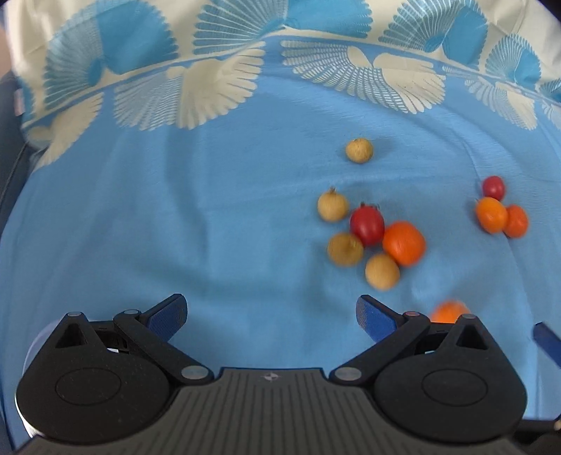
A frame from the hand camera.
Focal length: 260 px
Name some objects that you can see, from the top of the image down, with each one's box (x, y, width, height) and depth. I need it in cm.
1. small yellow-brown fruit: [345, 138, 28, 26]; 22.8 cm
2. small yellow-brown fruit: [317, 187, 32, 35]; 20.9 cm
3. orange tomato: [475, 197, 33, 37]; 19.5 cm
4. red tomato: [350, 203, 35, 44]; 19.5 cm
5. orange tomato: [382, 221, 44, 46]; 18.1 cm
6. small yellow-brown fruit: [327, 232, 37, 35]; 19.2 cm
7. small yellow-brown fruit: [365, 253, 35, 38]; 18.3 cm
8. orange tomato: [430, 300, 40, 24]; 15.8 cm

